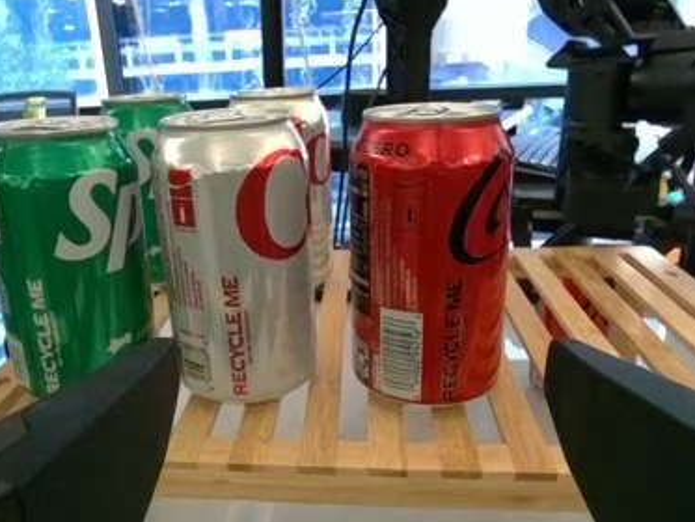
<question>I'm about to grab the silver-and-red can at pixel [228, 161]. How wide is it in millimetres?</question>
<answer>58</answer>
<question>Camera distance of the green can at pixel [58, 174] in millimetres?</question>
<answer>233</answer>
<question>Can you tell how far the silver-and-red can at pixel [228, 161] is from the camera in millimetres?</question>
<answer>227</answer>
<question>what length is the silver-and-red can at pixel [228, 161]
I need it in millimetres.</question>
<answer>121</answer>
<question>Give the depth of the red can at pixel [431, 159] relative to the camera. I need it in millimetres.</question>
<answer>217</answer>
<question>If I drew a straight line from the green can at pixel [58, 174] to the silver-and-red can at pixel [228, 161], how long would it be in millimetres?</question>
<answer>67</answer>
